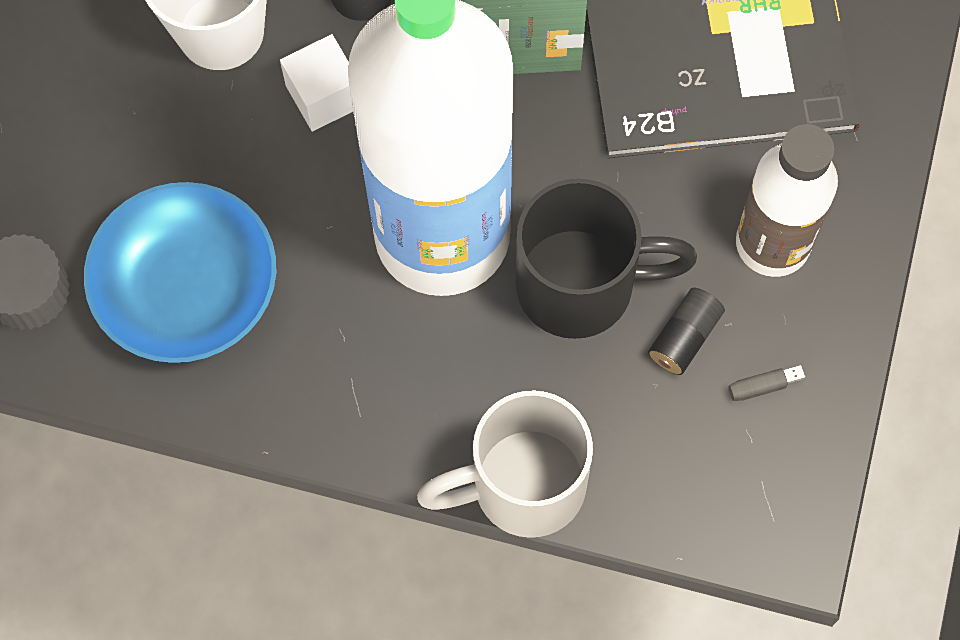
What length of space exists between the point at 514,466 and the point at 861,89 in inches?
13.66

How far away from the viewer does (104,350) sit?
1.216 metres

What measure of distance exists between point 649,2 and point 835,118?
14.7 centimetres

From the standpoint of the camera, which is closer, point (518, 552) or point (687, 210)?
point (687, 210)

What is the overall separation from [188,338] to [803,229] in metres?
0.389

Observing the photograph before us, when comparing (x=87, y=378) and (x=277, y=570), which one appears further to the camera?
(x=277, y=570)

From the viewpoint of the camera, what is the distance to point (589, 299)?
114.8 centimetres

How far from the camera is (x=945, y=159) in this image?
204.2cm

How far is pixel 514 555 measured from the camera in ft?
6.250

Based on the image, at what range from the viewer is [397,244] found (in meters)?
1.163

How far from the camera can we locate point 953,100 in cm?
206.4

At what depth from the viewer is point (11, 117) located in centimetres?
127.0

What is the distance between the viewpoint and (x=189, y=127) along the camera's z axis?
1267 mm

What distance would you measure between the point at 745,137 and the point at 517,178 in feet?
0.498

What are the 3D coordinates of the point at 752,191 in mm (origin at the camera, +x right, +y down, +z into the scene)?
(164, -77, 1156)

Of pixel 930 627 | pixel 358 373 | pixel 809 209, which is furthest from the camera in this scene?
pixel 930 627

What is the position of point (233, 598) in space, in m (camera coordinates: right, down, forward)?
(-0.243, 0.275, 1.893)
